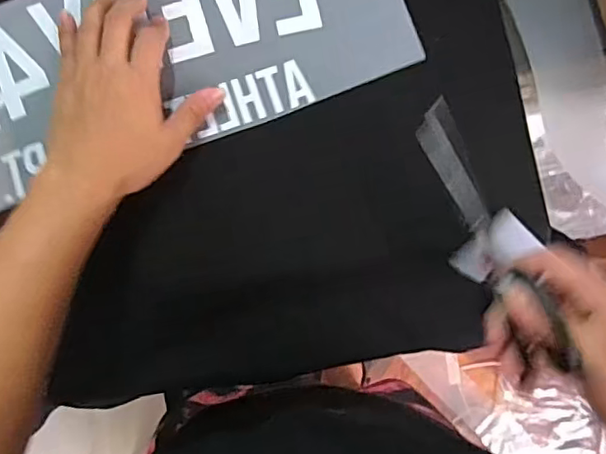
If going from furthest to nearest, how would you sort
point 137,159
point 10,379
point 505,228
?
point 505,228 > point 137,159 > point 10,379

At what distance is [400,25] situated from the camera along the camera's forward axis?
0.453 metres

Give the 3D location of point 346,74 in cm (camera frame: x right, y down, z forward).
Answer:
(3.2, -12.1, 44.5)

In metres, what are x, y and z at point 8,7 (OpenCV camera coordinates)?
(-0.240, -0.180, 0.424)

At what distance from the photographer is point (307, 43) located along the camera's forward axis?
0.446m

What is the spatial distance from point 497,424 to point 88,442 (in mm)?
984

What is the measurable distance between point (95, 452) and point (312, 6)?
59.0cm

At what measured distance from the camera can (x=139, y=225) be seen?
47.0 centimetres

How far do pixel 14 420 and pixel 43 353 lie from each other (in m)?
0.040

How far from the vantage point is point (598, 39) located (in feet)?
1.908

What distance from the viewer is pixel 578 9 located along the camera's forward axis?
0.575m

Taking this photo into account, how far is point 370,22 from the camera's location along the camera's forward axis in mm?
448

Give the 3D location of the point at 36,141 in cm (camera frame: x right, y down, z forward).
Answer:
(-20.9, -6.7, 41.7)

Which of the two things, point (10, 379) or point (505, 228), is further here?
point (505, 228)

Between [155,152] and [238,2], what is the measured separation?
0.482 feet

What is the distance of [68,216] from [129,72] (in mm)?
112

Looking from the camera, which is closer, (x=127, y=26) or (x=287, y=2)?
(x=127, y=26)

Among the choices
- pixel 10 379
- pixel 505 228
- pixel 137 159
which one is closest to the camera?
pixel 10 379

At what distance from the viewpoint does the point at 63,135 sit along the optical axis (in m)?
0.378

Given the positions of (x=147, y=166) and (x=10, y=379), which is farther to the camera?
(x=147, y=166)

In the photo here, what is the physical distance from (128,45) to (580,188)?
432 mm

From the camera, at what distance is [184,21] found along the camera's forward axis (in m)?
0.440

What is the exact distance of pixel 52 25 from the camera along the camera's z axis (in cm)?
42.4
